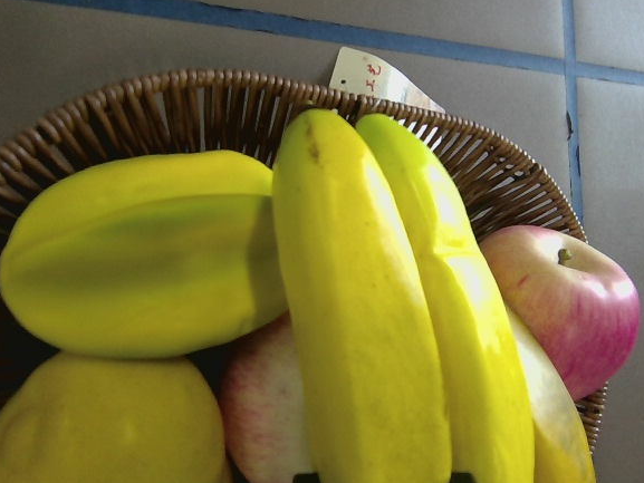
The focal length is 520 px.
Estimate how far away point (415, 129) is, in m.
0.23
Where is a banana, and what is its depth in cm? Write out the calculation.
Location: (373, 385)
Edges: (292, 315), (423, 293)
Size in the image = √((423 − 292)² + (315 − 293)²) = 133 px
Actual size ≈ 3.4 cm
Distance = focal length × actual size / size in the image = 520 × 3.4 / 133 = 13.3 cm
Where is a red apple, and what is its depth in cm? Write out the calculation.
Location: (572, 293)
Edges: (523, 226), (621, 366)
Size in the image = √((621 − 523)² + (366 − 226)²) = 171 px
Actual size ≈ 7.2 cm
Distance = focal length × actual size / size in the image = 520 × 7.2 / 171 = 21.9 cm
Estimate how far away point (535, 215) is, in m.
0.28
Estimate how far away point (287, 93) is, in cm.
20.0
